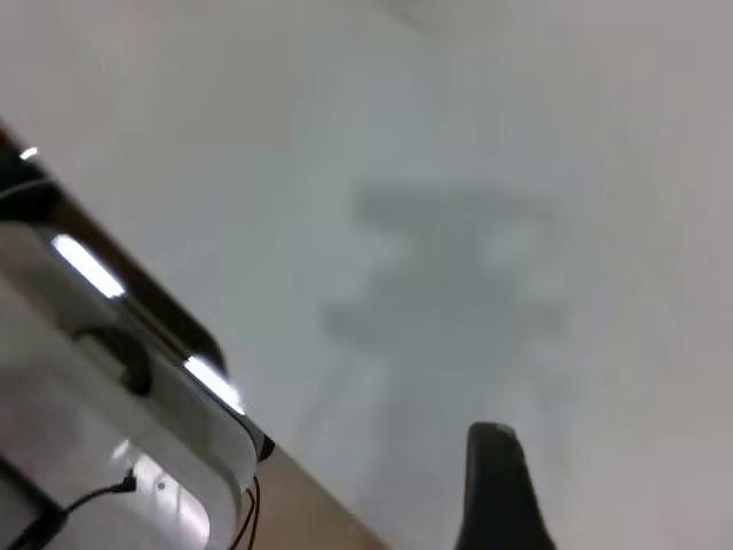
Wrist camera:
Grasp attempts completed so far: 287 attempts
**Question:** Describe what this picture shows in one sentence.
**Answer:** A blurry, tilted view shows a pale, smooth surface with a soft grey shadow on it, a glossy grey and dark object with black cables at the left, and a dark tapered finger at the bottom edge.

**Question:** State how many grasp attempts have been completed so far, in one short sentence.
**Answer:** So far, 287 grasp attempts have been completed.

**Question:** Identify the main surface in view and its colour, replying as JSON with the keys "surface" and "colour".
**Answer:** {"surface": "smooth, plain surface", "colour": "pale grey-white"}

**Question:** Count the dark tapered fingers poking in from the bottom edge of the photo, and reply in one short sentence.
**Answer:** There is one dark tapered finger at the bottom edge.

**Question:** how far between point 636,65 and the point at 104,460
**Answer:** about 25.5 inches

